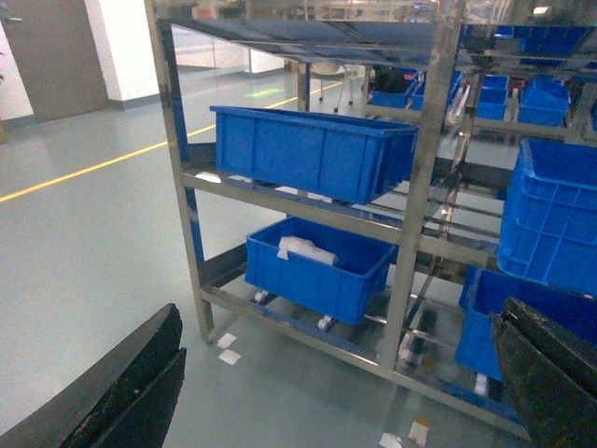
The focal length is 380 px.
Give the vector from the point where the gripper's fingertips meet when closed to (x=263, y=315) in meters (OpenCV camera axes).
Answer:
(-0.146, 0.226, 1.057)

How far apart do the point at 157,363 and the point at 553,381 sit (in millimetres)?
86

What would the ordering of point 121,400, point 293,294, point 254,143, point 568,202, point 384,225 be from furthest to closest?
1. point 293,294
2. point 254,143
3. point 384,225
4. point 568,202
5. point 121,400

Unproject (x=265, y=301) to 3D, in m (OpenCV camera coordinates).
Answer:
(-0.141, 0.221, 1.242)

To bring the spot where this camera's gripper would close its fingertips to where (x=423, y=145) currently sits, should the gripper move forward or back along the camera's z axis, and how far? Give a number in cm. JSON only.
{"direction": "forward", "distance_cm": 58.4}

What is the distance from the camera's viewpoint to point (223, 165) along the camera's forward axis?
1029 millimetres

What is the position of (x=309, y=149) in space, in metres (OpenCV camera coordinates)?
(0.002, -0.198, 0.888)

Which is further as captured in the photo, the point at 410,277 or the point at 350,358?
the point at 350,358

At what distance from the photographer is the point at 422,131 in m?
0.672

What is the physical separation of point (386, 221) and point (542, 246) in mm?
309

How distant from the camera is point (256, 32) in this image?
906 millimetres

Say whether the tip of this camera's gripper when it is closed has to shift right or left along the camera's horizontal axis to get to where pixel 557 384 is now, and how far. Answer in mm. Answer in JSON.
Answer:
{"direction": "right", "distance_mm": 43}

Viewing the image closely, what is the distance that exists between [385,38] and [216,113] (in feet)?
1.492

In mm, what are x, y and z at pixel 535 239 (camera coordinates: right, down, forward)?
(342, 8, 566)

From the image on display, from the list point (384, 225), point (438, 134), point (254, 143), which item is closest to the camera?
point (438, 134)

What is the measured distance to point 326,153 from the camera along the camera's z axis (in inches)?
34.32

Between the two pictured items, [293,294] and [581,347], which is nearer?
[581,347]

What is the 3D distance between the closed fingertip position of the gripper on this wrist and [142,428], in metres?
0.052

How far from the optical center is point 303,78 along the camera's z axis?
1.496 m

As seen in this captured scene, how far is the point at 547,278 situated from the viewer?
22.72 inches

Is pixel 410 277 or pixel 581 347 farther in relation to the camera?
pixel 410 277

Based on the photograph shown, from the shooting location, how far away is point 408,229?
0.772 metres

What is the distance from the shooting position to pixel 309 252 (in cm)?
114.6

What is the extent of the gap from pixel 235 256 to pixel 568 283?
42.15 inches

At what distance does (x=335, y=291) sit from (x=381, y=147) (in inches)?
18.54

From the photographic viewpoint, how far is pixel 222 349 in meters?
1.392

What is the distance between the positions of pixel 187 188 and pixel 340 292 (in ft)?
1.751
